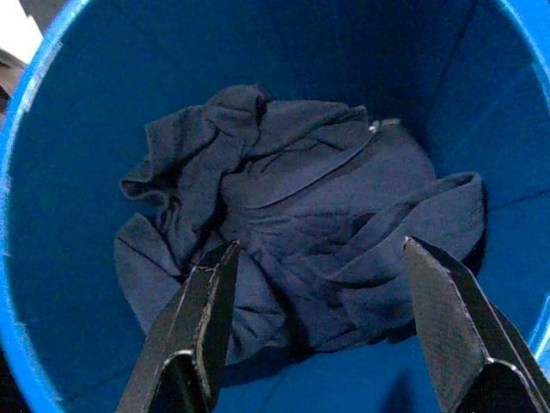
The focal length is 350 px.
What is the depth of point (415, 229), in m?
0.217
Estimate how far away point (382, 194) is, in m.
0.281
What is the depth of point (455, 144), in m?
0.236
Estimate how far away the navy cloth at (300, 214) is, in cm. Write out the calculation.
Actual span: about 21.9 cm
Edge pixels: (276, 346), (321, 101)
Apparent span = sqrt((321 - 276)^2 + (346 - 101)^2) = 249 px
Distance = focal length * actual span / apparent span = 350 * 21.9 / 249 = 30.8 cm
